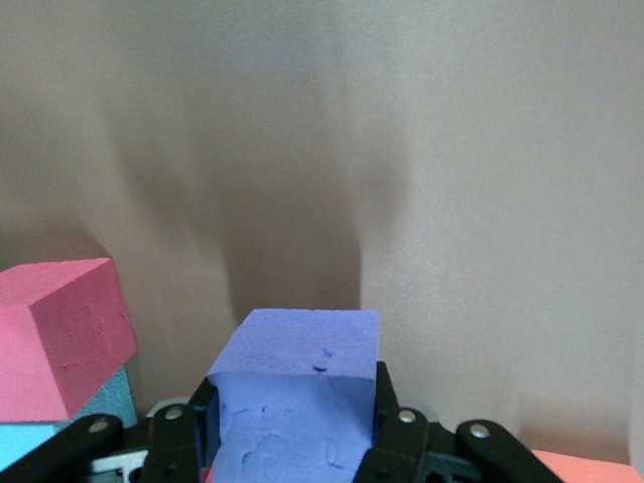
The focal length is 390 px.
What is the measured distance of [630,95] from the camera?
178 millimetres

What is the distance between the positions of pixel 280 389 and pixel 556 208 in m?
0.16

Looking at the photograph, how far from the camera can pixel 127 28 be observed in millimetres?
183

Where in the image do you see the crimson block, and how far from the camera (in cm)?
(60, 337), 17.8 cm

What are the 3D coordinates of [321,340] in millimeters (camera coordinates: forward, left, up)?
(149, 1, -36)

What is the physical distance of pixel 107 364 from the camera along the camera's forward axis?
0.21 m

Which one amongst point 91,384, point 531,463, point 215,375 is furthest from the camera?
point 91,384

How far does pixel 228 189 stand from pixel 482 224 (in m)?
0.13

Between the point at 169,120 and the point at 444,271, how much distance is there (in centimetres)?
16.1

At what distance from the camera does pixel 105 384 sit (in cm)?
22.1

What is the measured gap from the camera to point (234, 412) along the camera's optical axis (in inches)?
5.11

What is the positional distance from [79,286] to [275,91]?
0.449 ft

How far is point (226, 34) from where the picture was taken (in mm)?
182

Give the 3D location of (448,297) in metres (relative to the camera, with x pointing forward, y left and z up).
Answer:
(0.212, -0.067, -0.028)

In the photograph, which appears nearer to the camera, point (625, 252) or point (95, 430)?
point (95, 430)

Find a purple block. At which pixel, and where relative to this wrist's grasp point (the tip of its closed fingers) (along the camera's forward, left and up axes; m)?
[297,393], offset (-0.038, -0.001, 0.014)

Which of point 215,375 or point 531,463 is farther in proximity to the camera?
point 215,375

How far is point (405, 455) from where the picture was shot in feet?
0.30

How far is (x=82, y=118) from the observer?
19.7 cm
